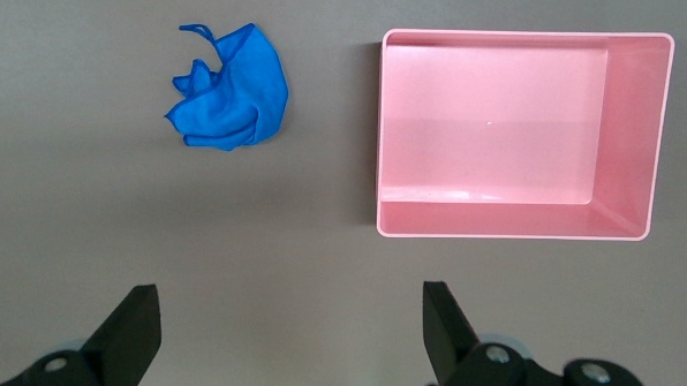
Question: Is the blue rag at (232, 108) rightward of where the gripper currently is?
Options: Yes | No
Answer: No

